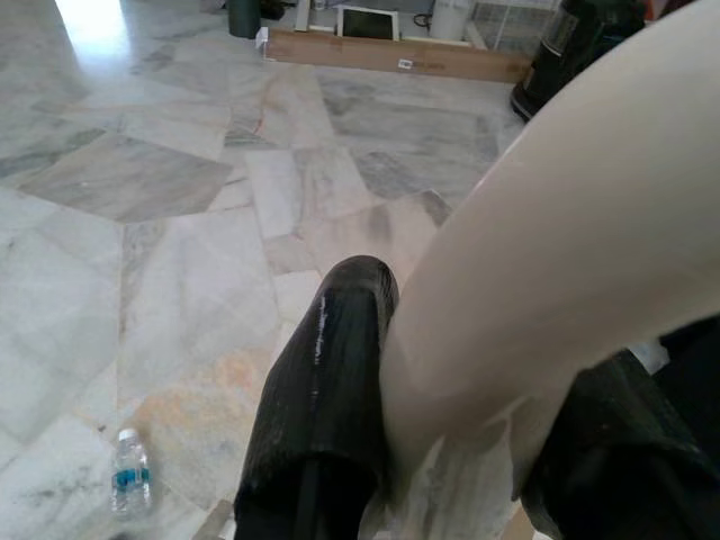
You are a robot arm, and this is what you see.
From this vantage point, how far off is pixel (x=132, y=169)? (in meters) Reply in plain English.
Seen from the camera, pixel (x=132, y=169) lies at a depth of 1.139 meters.
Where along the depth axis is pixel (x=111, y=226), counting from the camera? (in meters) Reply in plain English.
Seen from the camera, pixel (x=111, y=226) lies at a depth of 1.007 meters.
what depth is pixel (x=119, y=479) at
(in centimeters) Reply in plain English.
The range from the camera to pixel (x=119, y=479) is 63.4 centimeters.
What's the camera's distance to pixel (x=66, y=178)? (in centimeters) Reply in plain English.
The camera sees pixel (x=66, y=178) at a depth of 109.1 centimeters.
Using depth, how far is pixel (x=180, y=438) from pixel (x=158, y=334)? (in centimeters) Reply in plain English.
Pixel (x=180, y=438) and pixel (x=158, y=334) are 21.1 centimeters apart.
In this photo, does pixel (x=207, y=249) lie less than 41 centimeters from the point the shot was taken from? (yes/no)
no
